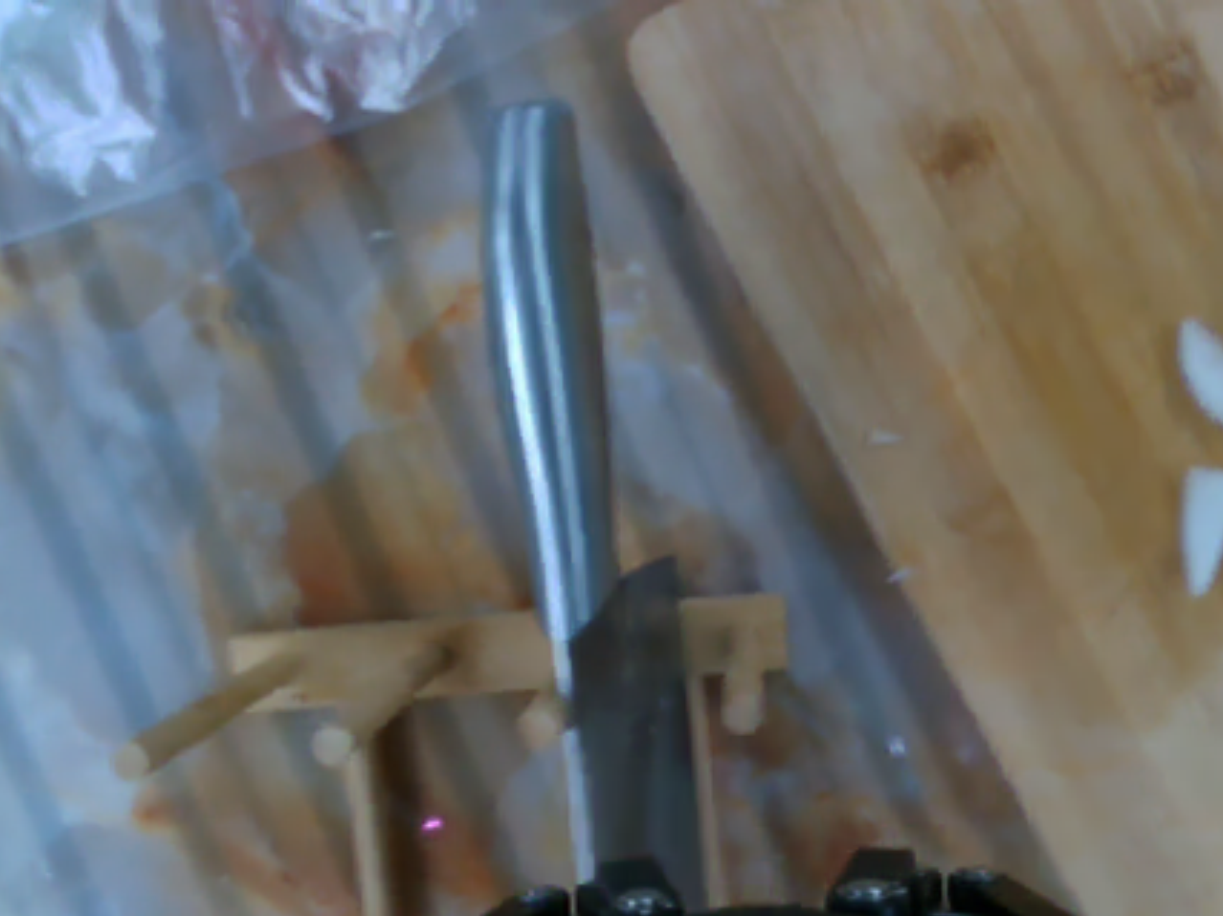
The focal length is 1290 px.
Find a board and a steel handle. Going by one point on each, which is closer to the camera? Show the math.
Board: pixel (1006, 182), depth ≈ 35.8 cm
Steel handle: pixel (541, 254), depth ≈ 28.1 cm
Comparison: 28.1 < 35.8
Answer: steel handle
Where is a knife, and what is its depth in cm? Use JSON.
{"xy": [604, 613], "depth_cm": 30.0}
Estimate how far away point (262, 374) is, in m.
0.377
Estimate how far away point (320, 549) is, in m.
0.382
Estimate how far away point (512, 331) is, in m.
0.281
